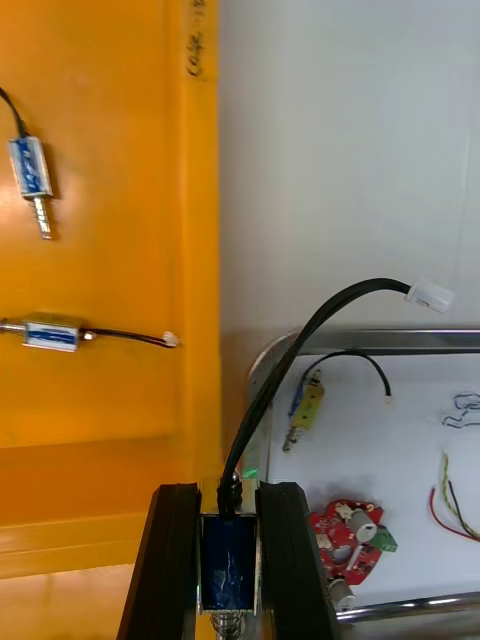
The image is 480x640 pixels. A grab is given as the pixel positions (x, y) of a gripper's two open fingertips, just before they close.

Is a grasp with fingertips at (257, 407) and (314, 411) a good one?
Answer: No

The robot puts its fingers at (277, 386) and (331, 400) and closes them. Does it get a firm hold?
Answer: Yes

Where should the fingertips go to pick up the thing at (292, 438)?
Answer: [[274, 402], [324, 410]]

